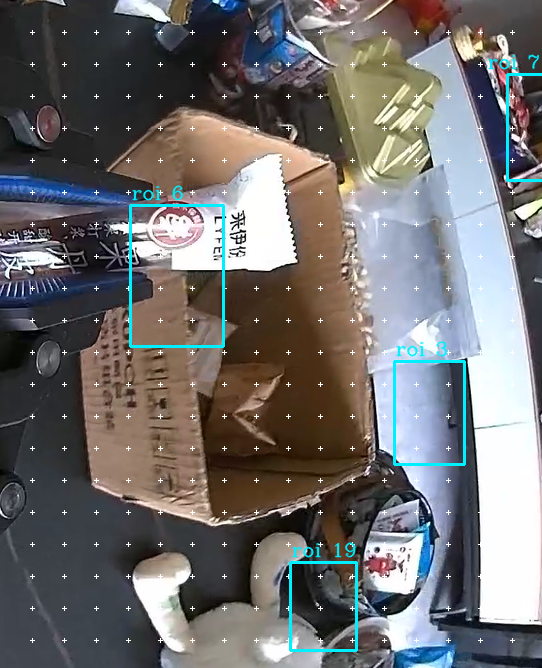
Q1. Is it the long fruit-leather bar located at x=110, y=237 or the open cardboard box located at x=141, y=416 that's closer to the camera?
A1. The long fruit-leather bar.

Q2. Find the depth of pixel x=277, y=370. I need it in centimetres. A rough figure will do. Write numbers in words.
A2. Thirty-eight centimetres.

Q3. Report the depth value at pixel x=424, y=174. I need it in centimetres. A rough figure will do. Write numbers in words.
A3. Forty-six centimetres.

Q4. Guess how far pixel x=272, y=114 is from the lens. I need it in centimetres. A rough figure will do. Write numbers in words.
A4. Forty-four centimetres.

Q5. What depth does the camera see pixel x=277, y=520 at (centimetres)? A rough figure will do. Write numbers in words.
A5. Forty-five centimetres.

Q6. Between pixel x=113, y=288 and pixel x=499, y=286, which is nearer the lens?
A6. Pixel x=113, y=288.

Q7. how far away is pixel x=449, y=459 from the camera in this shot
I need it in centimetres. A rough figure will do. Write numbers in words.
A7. One hundred forty-eight centimetres.

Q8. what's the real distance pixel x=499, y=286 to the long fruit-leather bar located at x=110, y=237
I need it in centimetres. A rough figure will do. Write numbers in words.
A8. One hundred thirty-three centimetres.

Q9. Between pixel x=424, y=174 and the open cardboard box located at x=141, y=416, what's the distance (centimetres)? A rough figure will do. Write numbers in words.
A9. Thirty-eight centimetres.

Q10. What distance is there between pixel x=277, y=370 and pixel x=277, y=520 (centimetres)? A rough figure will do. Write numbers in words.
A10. Seventeen centimetres.

